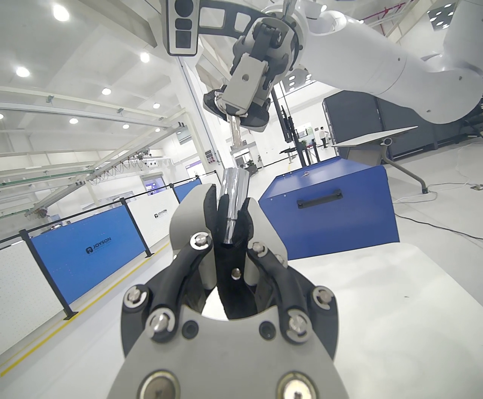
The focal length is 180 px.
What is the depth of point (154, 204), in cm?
386.3
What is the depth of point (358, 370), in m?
0.252
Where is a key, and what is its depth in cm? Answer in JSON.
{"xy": [236, 132], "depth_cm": 14.5}
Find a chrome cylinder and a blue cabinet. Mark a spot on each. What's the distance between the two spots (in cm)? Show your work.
Chrome cylinder: pixel (232, 204), depth: about 11.9 cm
Blue cabinet: pixel (332, 212), depth: about 58.0 cm
Difference in the image plane: about 33.0 cm
Depth difference = 58.0 - 11.9 = 46.1 cm
Total distance = sqrt(difference in the image plane^2 + depth difference^2) = sqrt(33.0^2 + 46.1^2) = 56.7 cm
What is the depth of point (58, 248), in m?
2.248
